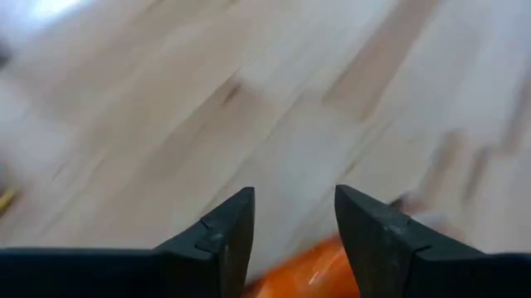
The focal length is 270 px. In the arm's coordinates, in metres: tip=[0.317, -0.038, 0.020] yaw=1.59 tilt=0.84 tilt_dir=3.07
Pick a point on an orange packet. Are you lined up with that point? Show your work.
Orange packet: pixel (319, 273)
Where the gripper would land if lowered straight down: (281, 217)
Error right in the picture ≈ 0.015 m
Error up in the picture ≈ -0.026 m
Picture right, in the arm's axes = (cos(yaw), sin(yaw)) = (cos(1.59), sin(1.59)) = (-0.019, 1.000)
Picture up, in the arm's axes = (-sin(yaw), cos(yaw)) = (-1.000, -0.019)
Move = error right * picture right + error up * picture up = 0.015 * (-0.019, 1.000) + (-0.026) * (-1.000, -0.019) = (0.026, 0.015) m
New position = tip + move = (0.317, -0.038) + (0.026, 0.015) = (0.343, -0.023) m
Length of the move = sqrt(0.026^2 + 0.015^2) = 0.030 m
Lined up (within 0.02 m)? 0.030 >= 0.02, so no
